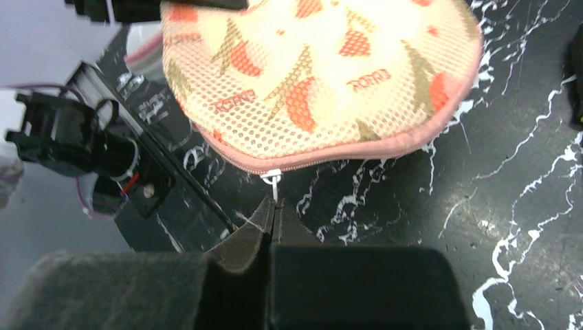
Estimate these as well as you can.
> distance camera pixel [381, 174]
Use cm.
Around 29.2 cm.
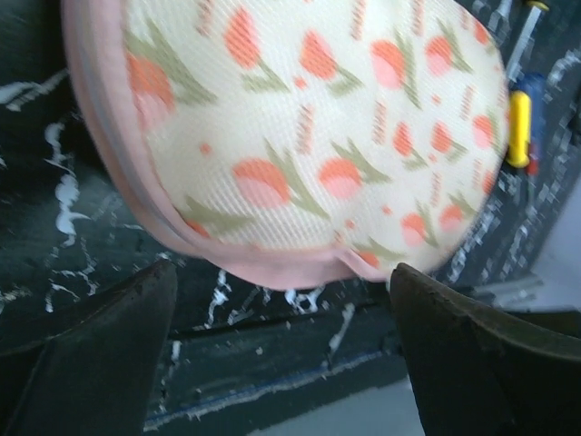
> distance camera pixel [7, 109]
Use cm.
Around 15.2 cm.
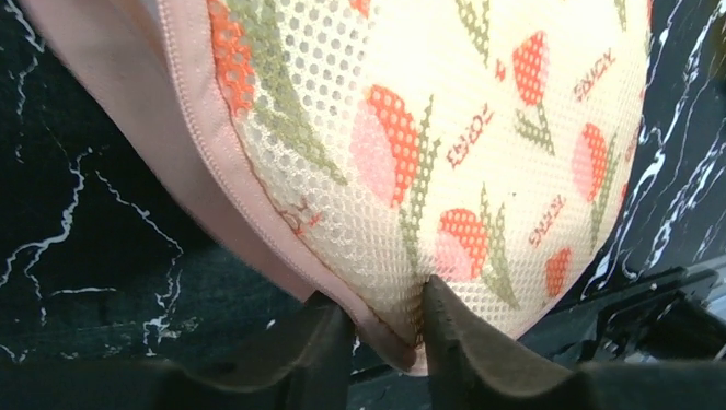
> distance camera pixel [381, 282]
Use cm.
Around 12.3 cm.
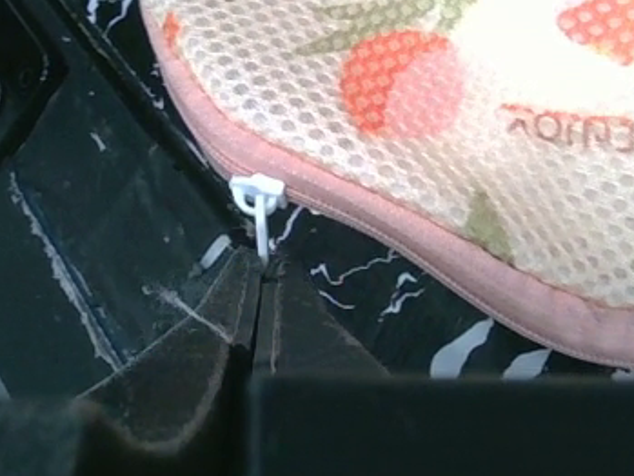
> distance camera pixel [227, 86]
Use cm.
Around 13.3 cm.
